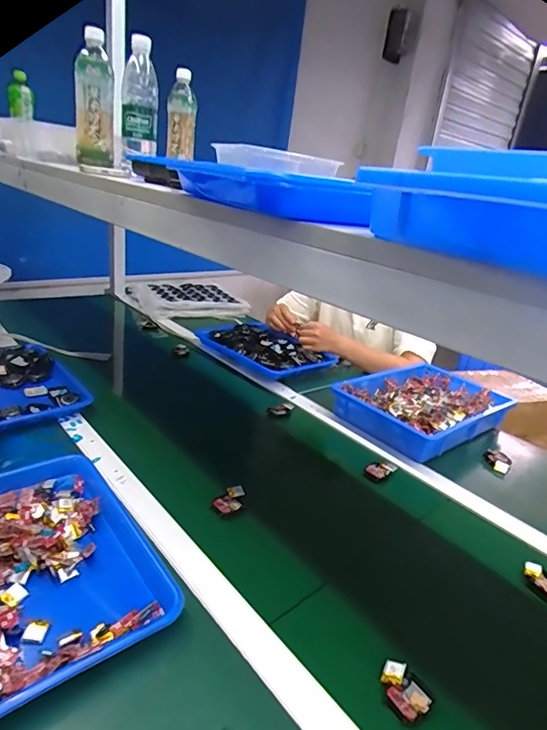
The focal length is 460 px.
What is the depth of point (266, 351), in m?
1.159
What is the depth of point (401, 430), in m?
0.952
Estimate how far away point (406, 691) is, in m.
0.446
